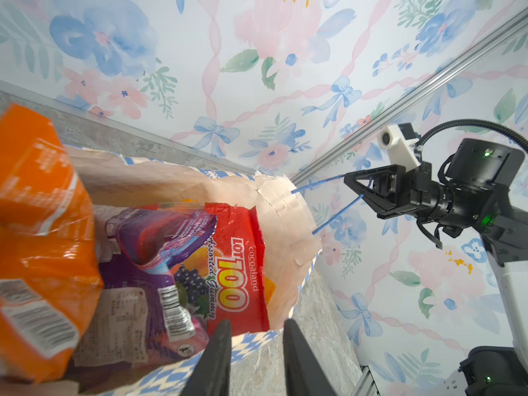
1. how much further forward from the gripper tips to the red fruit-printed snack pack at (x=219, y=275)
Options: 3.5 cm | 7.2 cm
7.2 cm
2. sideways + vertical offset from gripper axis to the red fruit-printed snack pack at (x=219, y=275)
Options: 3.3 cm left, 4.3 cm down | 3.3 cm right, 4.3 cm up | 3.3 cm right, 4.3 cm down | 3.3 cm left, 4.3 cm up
3.3 cm left, 4.3 cm down
